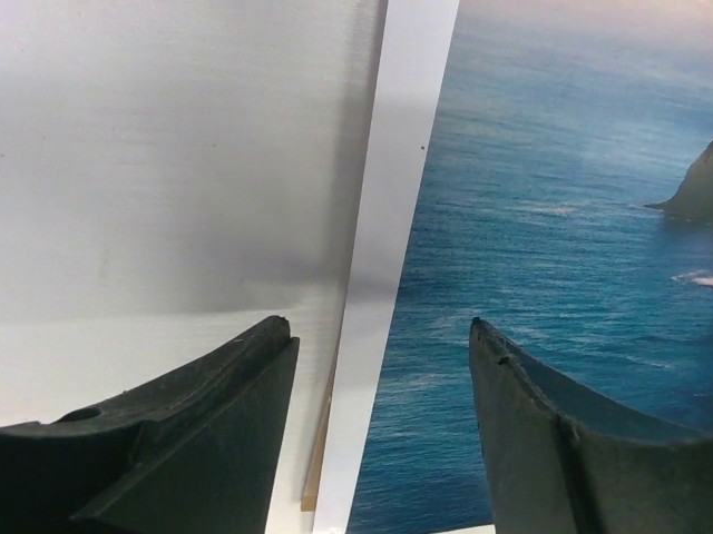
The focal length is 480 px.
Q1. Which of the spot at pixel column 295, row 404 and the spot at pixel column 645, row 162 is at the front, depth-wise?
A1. spot at pixel column 645, row 162

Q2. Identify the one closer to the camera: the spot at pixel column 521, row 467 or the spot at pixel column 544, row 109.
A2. spot at pixel column 521, row 467

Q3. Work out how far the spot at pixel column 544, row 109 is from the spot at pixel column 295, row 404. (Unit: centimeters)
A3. 13.3

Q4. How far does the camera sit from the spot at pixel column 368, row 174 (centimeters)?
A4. 13.6

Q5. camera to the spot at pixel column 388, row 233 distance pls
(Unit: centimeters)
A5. 14.7

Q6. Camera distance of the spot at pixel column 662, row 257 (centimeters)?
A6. 16.5

